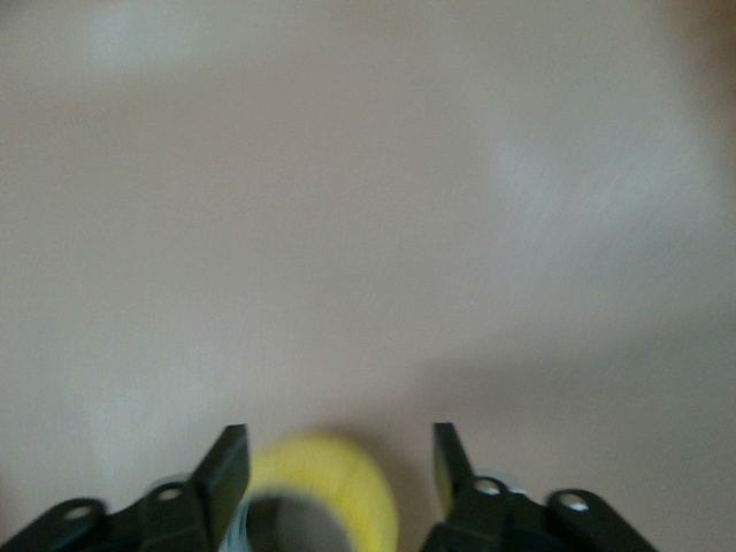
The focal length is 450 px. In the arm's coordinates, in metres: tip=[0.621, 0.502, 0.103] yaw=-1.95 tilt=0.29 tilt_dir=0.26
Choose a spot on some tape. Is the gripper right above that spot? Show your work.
Tape: pixel (320, 472)
Going straight down, the gripper lands at: (383, 396)
Offset right in the image ≈ -0.026 m
Offset up in the image ≈ -0.031 m
Image right, in the arm's axes = (cos(yaw), sin(yaw)) = (cos(-1.95), sin(-1.95)) = (-0.370, -0.929)
Image up, in the arm's axes = (-sin(yaw), cos(yaw)) = (0.929, -0.370)
Move = offset right * image right + offset up * image up = -0.026 * (-0.370, -0.929) + (-0.031) * (0.929, -0.370) = (-0.019, 0.036) m
Target = tip + move = (0.621, 0.502) + (-0.019, 0.036) = (0.602, 0.538) m
Length of the move = sqrt((-0.019)^2 + 0.036^2) = 0.041 m
Lined up (within 0.02 m)? 0.041 >= 0.02, so no
